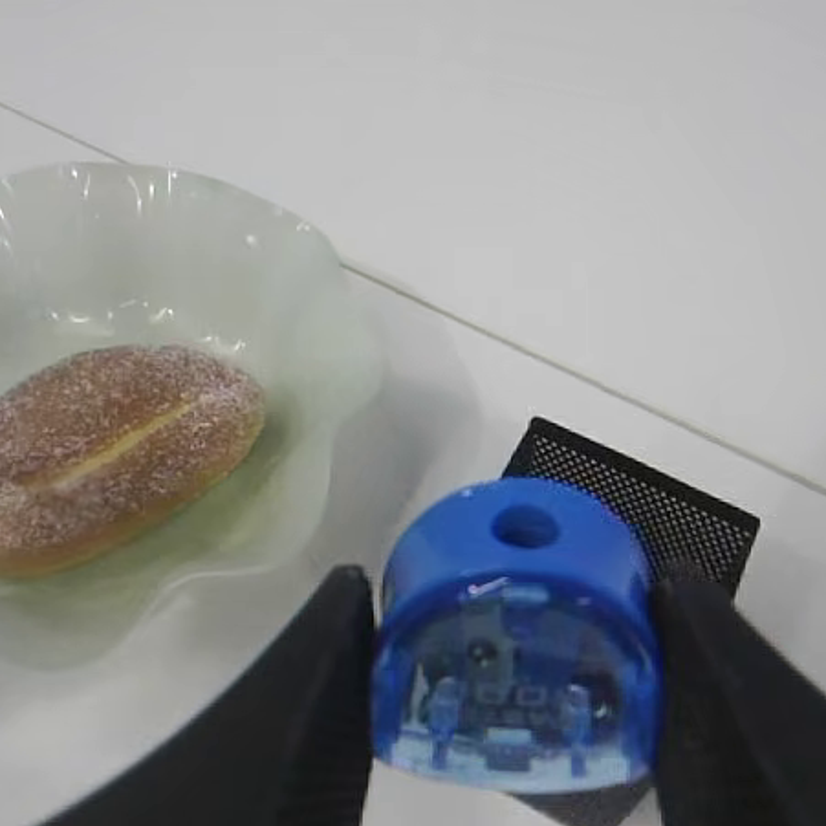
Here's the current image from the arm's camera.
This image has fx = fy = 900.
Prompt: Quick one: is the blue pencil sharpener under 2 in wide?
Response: Yep.

